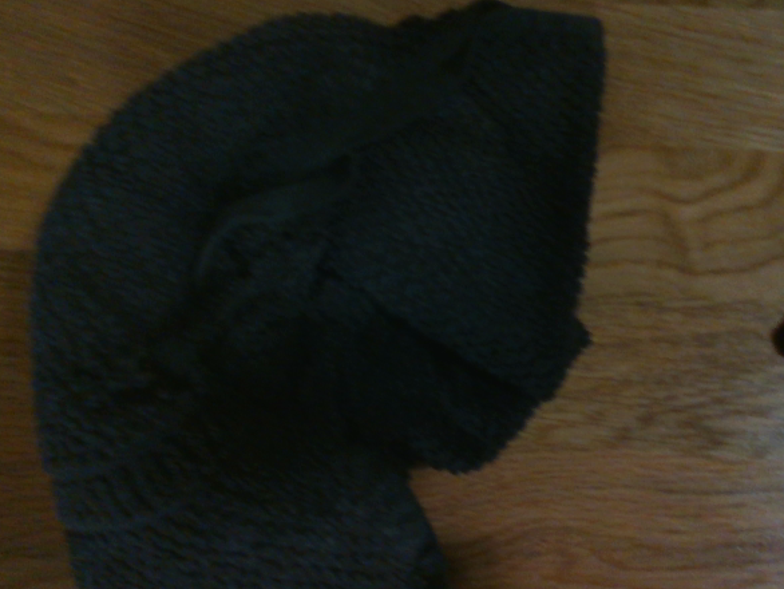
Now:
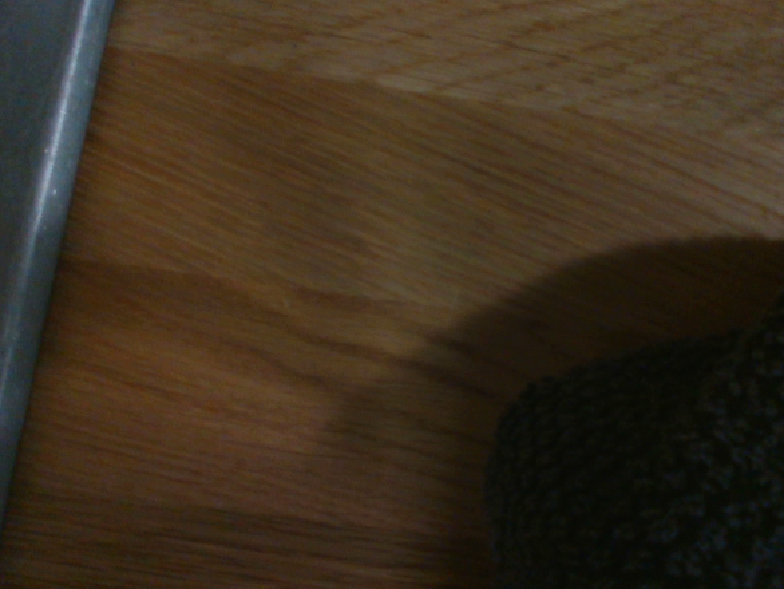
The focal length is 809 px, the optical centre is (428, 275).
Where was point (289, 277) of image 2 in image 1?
[30, 106]
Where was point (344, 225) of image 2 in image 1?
[62, 70]
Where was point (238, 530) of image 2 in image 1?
[3, 257]
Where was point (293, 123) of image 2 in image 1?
[31, 11]
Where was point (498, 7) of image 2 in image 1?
out of view
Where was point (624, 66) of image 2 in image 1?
out of view
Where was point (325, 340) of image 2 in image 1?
[52, 142]
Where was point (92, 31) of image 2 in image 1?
out of view
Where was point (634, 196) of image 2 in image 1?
hidden
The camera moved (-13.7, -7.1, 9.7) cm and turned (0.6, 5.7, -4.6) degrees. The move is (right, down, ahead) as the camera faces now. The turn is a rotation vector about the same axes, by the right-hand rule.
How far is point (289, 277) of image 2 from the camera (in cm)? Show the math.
Same point in image 1: (30, 106)
Lens distortion: small
Without the rotation = (30, 106) rotated by (-0.6, -5.7, 4.6) degrees = (-59, 69)
Disparity in x = -59 - 289 = -348 px
Pixels from centre = -59 - 428 = -487 px
Depth = (focal length × move right - pixels from centre × move ahead) / disparity = (809 × (-13.7) - (-487) × 9.7) / (-348) = (-11083.3 - (-4723.9)) / (-348) = -6359.4 / (-348) = 18.3 cm
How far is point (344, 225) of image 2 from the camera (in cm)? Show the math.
Same point in image 1: (62, 70)
Lens distortion: small
Without the rotation = (62, 70) rotated by (-0.6, -5.7, 4.6) degrees = (-20, 35)
Disparity in x = -20 - 344 = -364 px
Pixels from centre = -20 - 428 = -448 px
Depth = (focal length × move right - pixels from centre × move ahead) / disparity = (809 × (-13.7) - (-448) × 9.7) / (-364) = (-11083.3 - (-4345.6)) / (-364) = -6737.7 / (-364) = 18.5 cm
